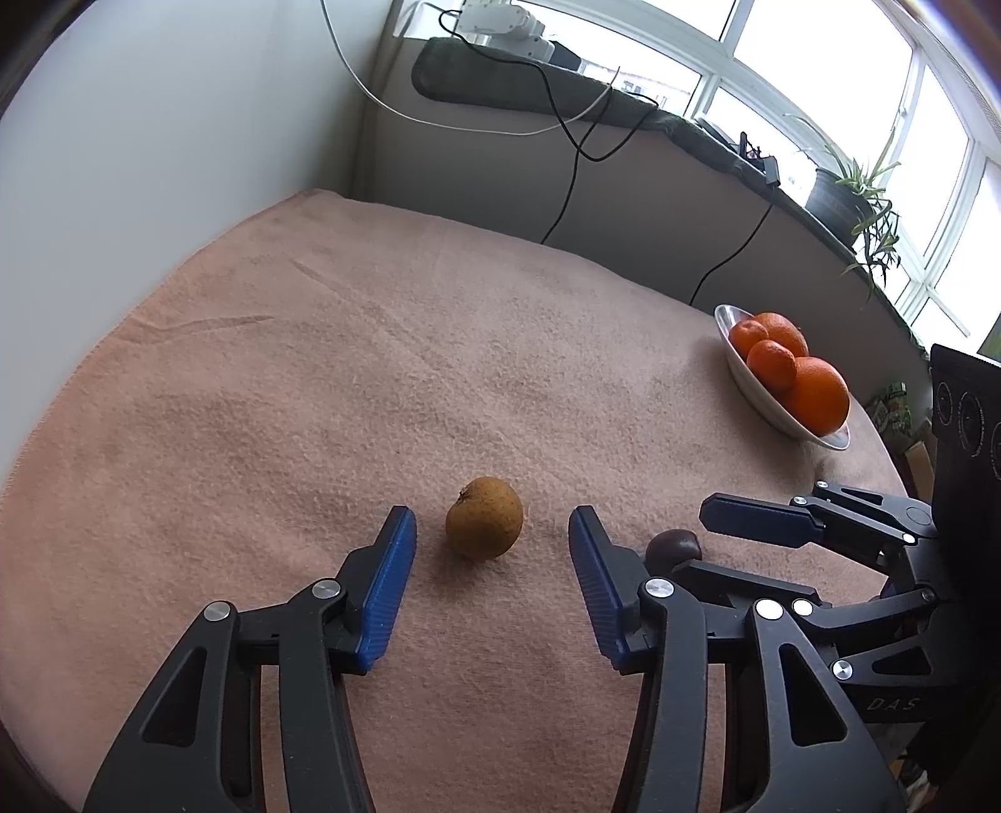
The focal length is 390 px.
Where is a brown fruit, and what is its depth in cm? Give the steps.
Location: (484, 526)
Edge pixels: (463, 556), (509, 483)
Apparent span = sqrt((509 - 463)^2 + (556 - 483)^2) = 86 px
True span: about 2.8 cm
Depth = focal length * true span / apparent span = 390 * 2.8 / 86 = 12.7 cm
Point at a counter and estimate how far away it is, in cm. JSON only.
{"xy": [375, 376], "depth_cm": 17.3}
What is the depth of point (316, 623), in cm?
6.5
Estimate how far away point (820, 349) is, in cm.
54.5
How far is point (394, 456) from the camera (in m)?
0.147
